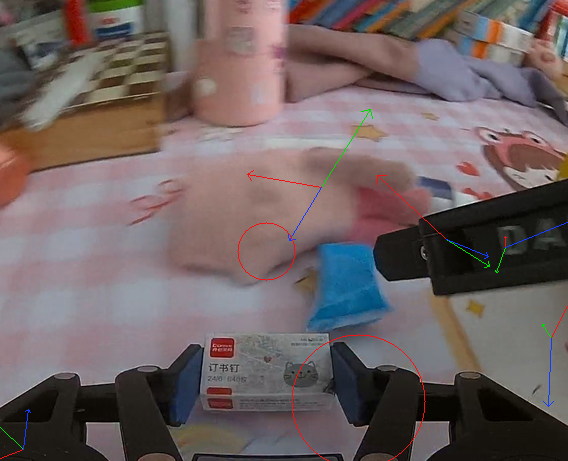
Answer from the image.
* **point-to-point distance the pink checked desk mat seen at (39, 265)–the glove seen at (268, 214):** 14.6 cm
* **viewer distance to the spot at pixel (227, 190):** 19.9 cm
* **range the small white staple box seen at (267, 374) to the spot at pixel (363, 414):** 4.5 cm
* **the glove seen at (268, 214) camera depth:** 19.9 cm
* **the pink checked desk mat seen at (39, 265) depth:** 20.1 cm
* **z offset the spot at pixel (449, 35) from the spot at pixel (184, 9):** 12.5 cm
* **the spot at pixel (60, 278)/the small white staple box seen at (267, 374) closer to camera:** the small white staple box seen at (267, 374)
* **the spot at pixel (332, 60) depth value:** 41.7 cm
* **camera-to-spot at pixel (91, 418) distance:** 8.0 cm
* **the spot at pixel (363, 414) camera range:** 9.5 cm
